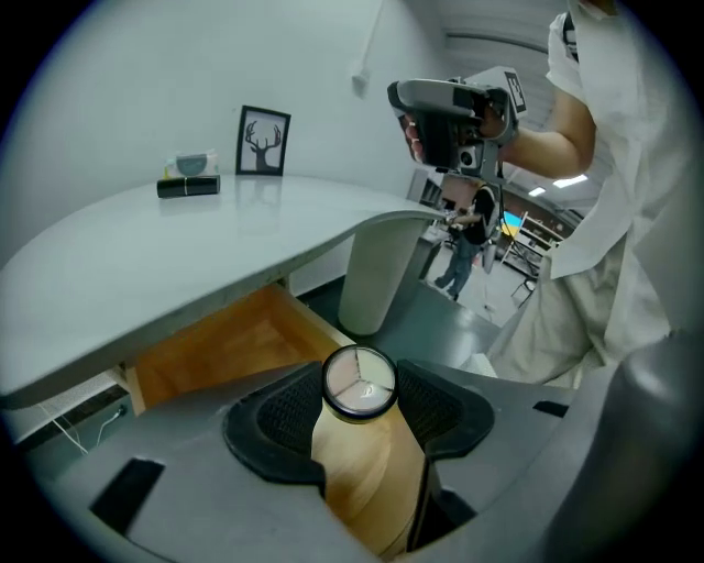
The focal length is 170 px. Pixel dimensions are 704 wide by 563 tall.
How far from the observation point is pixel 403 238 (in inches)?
25.34

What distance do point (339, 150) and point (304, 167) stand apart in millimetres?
225

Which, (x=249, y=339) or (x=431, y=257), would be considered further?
(x=431, y=257)

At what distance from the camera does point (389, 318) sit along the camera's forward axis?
1.095 m

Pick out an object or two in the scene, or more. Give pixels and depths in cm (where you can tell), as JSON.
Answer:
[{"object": "wooden drawer", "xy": [220, 346]}, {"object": "round makeup compact", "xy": [359, 383], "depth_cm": 8.7}]

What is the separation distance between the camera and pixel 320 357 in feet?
0.716

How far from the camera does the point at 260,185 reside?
231 mm

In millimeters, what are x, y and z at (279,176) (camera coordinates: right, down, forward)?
(-249, -340, 469)

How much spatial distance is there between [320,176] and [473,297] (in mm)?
2403

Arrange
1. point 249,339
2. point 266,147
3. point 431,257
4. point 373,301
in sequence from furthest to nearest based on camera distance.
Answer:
point 431,257, point 373,301, point 266,147, point 249,339

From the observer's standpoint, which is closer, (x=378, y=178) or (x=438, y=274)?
(x=378, y=178)

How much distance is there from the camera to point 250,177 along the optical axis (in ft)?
1.128

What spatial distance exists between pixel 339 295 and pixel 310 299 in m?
0.196

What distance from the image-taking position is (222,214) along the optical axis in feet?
0.309

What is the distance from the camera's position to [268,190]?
0.641 ft

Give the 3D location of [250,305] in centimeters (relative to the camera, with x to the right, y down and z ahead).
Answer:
(-16.7, 4.1, 23.7)

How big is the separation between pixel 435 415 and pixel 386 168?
1317 millimetres

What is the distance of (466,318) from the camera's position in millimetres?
1283
